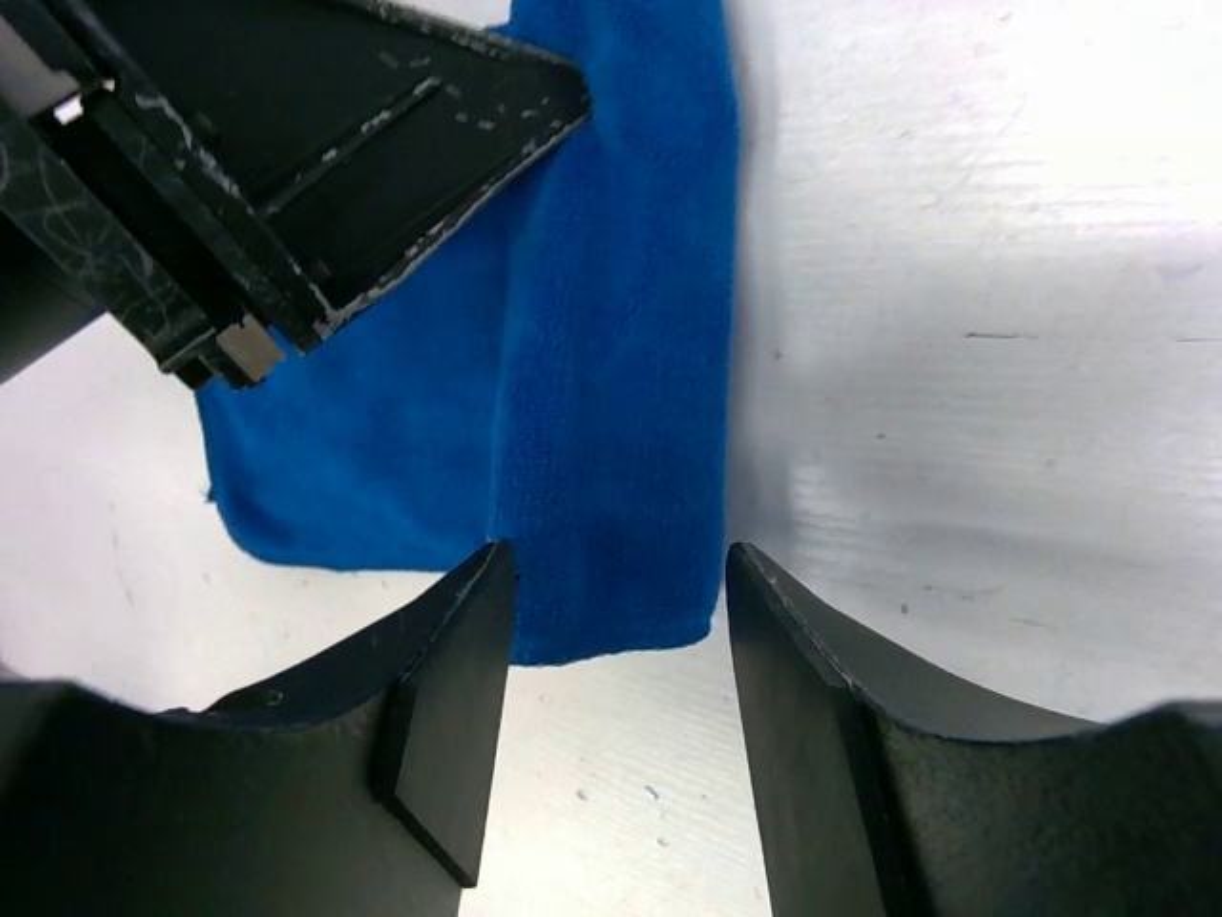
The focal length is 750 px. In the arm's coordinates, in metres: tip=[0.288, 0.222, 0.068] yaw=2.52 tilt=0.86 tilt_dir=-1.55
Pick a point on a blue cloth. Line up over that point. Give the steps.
Blue cloth: at (527, 396)
Spot straight below the gripper: (698, 522)
Error right in the picture ≈ -0.032 m
Error up in the picture ≈ 0.029 m
Picture right, in the arm's axes = (cos(yaw), sin(yaw)) = (cos(2.52), sin(2.52)) = (-0.813, 0.582)
Picture up, in the arm's axes = (-sin(yaw), cos(yaw)) = (-0.582, -0.813)
Move = error right × picture right + error up × picture up = -0.032 × (-0.813, 0.582) + 0.029 × (-0.582, -0.813) = (0.009, -0.042) m
Goal = tip + move = (0.288, 0.222) + (0.009, -0.042) = (0.297, 0.180) m
Distance to move = √(0.009² + (-0.042)²) = 0.043 m
Already lined up (within 0.02 m)? 0.043 ≥ 0.02, so no
